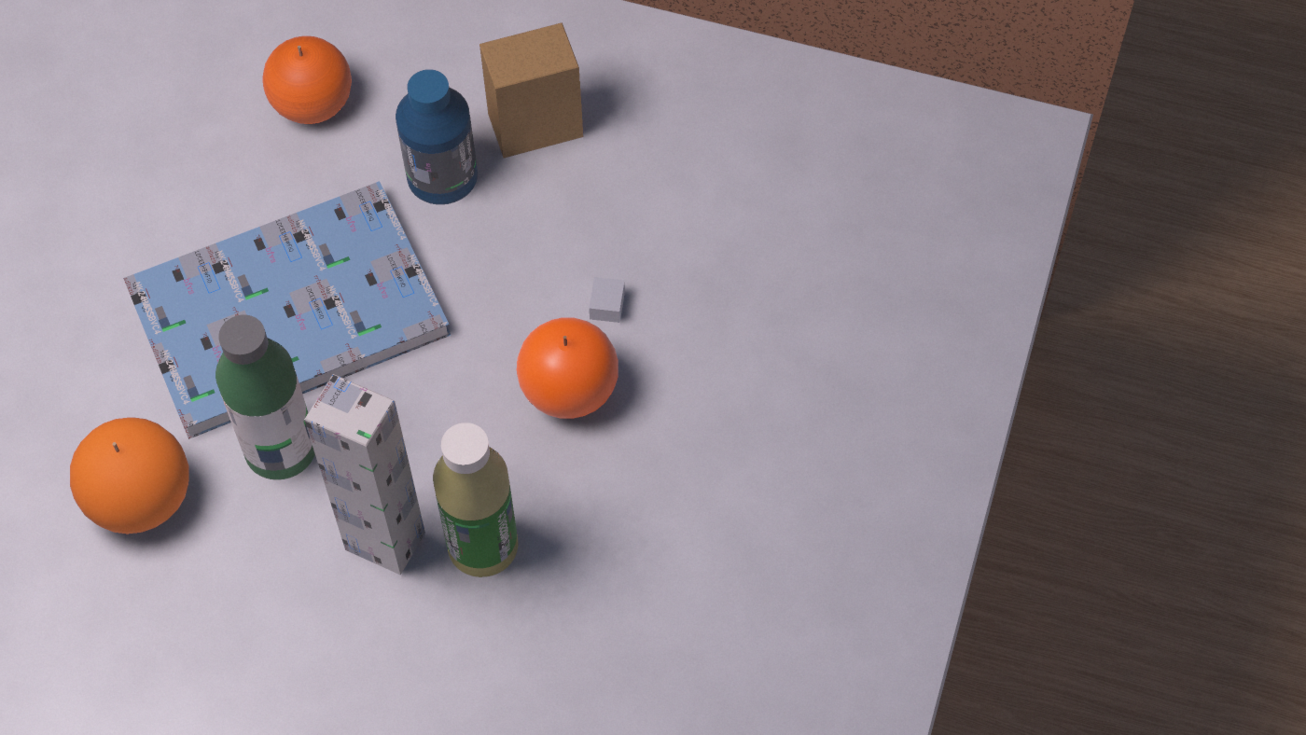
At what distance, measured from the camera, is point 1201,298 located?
2.32 metres

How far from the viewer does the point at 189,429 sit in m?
1.55

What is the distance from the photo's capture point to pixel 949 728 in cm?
208.7

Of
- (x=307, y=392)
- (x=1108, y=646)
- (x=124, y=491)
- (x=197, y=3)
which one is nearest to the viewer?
(x=124, y=491)

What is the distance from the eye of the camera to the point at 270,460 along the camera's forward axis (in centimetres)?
151.0

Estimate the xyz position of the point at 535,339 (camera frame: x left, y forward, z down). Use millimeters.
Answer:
(82, 1521, -19)

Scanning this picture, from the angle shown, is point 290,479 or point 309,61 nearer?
point 290,479

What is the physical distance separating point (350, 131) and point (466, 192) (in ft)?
0.36

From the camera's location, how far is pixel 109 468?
4.792ft

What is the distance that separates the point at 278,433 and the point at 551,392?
0.621ft

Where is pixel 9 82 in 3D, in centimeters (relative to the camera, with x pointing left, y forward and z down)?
(50.6, 170.9, -22.4)

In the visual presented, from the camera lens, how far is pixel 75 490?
1475 millimetres

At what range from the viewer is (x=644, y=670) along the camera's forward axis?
146.5 centimetres

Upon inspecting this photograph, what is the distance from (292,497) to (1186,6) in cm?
140.9

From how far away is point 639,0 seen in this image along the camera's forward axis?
80.66 inches

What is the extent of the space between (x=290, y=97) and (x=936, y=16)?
61.3 centimetres

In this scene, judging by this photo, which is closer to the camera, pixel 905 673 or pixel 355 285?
pixel 905 673
